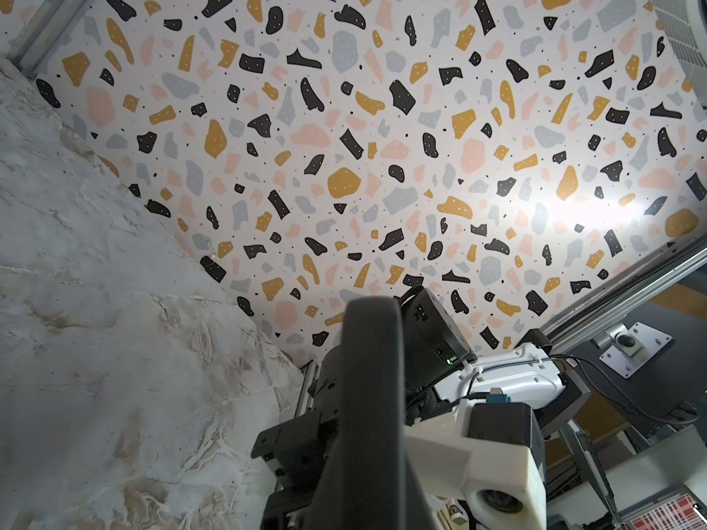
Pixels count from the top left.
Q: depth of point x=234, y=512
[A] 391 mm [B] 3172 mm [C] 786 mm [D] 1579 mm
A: A
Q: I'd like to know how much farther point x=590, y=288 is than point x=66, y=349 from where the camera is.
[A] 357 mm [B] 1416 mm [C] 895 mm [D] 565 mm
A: A
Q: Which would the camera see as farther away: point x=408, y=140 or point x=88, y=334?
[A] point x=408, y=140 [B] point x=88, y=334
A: A
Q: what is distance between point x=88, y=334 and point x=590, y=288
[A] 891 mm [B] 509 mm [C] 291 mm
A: A
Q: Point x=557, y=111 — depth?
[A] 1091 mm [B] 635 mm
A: B
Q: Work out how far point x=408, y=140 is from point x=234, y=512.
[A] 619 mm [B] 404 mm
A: A
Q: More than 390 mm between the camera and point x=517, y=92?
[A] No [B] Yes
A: B
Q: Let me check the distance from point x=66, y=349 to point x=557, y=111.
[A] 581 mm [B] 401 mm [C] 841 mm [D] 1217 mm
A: C
